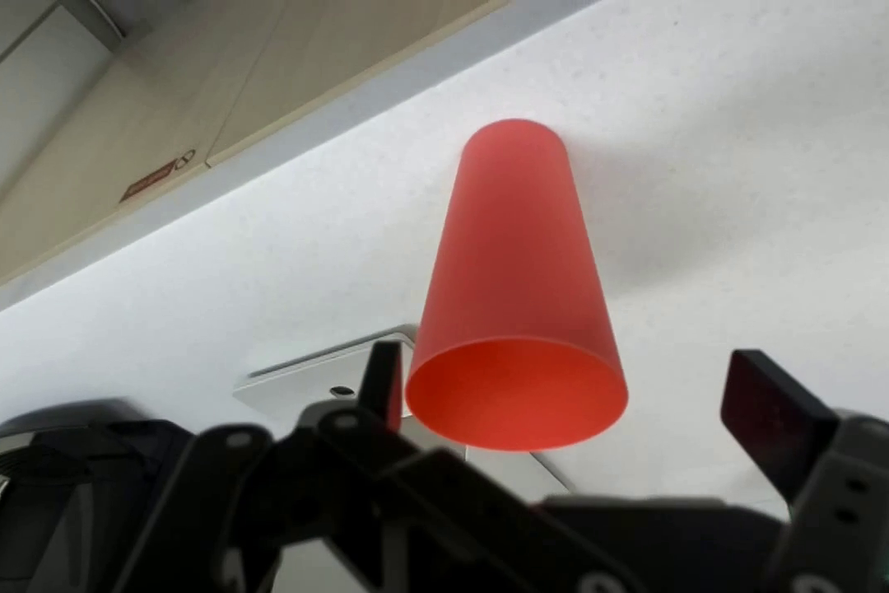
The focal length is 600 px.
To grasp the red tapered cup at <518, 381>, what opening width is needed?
7.2 centimetres

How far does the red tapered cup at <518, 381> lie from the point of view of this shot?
27.5 centimetres

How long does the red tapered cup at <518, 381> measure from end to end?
14.1 centimetres

